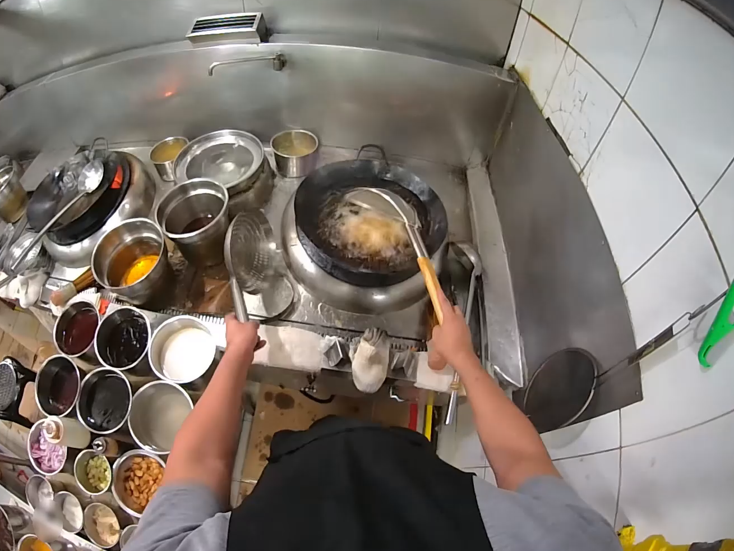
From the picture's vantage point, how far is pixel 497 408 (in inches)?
20.01

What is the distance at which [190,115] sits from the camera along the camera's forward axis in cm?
117.7

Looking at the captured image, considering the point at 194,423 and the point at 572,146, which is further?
the point at 572,146

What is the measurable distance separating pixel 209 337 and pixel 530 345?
32.48 inches

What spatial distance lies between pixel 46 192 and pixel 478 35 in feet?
5.36

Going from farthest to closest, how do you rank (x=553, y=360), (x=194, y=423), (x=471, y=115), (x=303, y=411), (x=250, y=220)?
1. (x=303, y=411)
2. (x=471, y=115)
3. (x=250, y=220)
4. (x=553, y=360)
5. (x=194, y=423)

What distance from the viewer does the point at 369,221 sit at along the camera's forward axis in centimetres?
96.5

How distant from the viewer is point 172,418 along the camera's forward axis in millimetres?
655

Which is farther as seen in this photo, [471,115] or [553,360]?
[471,115]

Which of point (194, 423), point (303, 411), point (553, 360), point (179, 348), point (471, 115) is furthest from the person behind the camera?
point (303, 411)

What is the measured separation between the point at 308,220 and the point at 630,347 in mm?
818

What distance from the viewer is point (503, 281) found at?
100.6 cm

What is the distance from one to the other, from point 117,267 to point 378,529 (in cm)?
96.3

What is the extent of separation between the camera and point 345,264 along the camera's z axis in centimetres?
89.6

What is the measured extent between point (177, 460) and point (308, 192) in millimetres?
749

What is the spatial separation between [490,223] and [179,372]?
3.431 feet

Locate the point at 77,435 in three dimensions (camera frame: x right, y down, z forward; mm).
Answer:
(-677, 387, 535)

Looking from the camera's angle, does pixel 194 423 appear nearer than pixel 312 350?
Yes

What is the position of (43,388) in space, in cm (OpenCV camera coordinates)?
(-83.6, 29.5, 56.3)

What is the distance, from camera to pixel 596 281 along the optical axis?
0.62m

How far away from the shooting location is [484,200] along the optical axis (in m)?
1.17

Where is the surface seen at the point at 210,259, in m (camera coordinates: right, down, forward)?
(-0.477, -0.052, 0.976)

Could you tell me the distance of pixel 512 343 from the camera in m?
0.90
